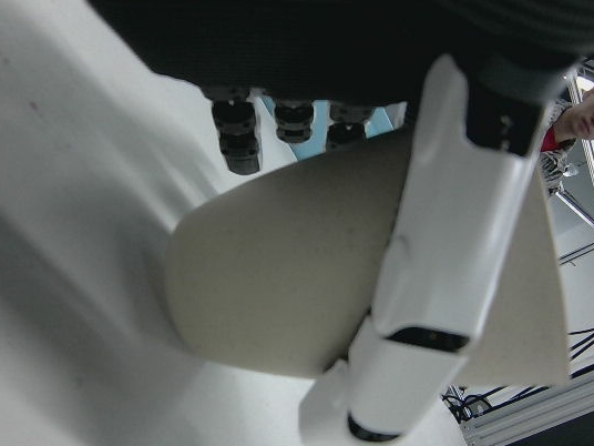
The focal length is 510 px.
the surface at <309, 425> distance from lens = 11.9 centimetres
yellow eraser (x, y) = can't see any yellow eraser
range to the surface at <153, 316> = 15.8 centimetres
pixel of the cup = <301, 276>
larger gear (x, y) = not in the image
